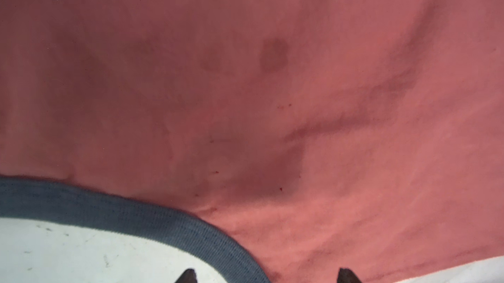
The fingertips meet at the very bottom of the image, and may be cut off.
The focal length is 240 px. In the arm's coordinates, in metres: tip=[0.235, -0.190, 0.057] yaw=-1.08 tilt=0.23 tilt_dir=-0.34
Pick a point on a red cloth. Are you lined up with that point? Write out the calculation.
Red cloth: at (361, 100)
Going straight down, the gripper lands at: (260, 222)
Error right in the picture: about 0.049 m
Error up in the picture: about 0.064 m
Picture right, in the arm's axes = (cos(yaw), sin(yaw)) = (cos(-1.08), sin(-1.08)) = (0.471, -0.882)
Picture up, in the arm's axes = (-sin(yaw), cos(yaw)) = (0.882, 0.471)
Move = error right * picture right + error up * picture up = 0.049 * (0.471, -0.882) + 0.064 * (0.882, 0.471) = (0.080, -0.013) m
New position = tip + move = (0.235, -0.190) + (0.080, -0.013) = (0.315, -0.203) m
Length of the move = sqrt(0.080^2 + (-0.013)^2) = 0.081 m
Lined up (within 0.02 m)? 0.081 >= 0.02, so no
